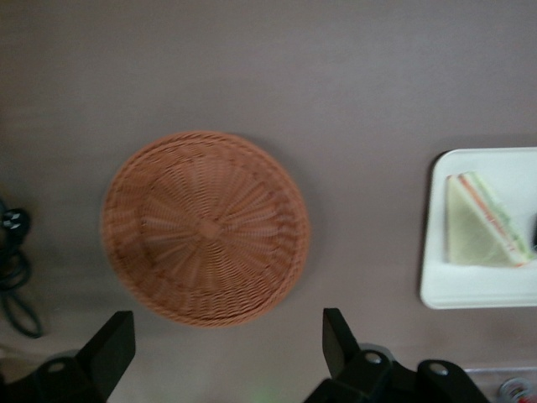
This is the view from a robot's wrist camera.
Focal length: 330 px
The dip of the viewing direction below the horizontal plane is 76°.
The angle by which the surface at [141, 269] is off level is 61°.
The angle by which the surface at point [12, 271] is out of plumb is 81°.
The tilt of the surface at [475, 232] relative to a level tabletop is 1°.
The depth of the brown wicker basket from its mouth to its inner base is 5 cm.
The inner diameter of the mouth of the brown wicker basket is 27 cm.
